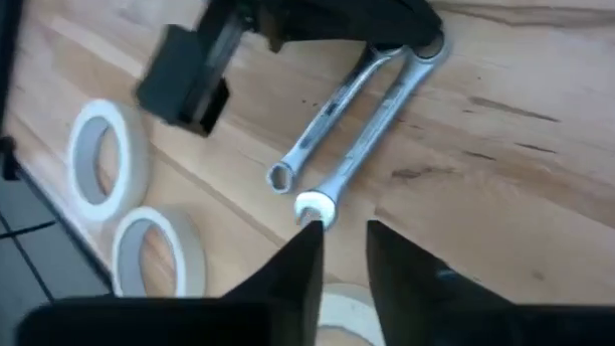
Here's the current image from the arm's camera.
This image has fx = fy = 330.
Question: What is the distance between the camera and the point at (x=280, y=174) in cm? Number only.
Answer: 20.7

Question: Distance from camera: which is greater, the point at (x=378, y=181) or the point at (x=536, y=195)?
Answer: point at (x=378, y=181)

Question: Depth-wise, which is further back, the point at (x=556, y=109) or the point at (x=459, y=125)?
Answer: point at (x=459, y=125)

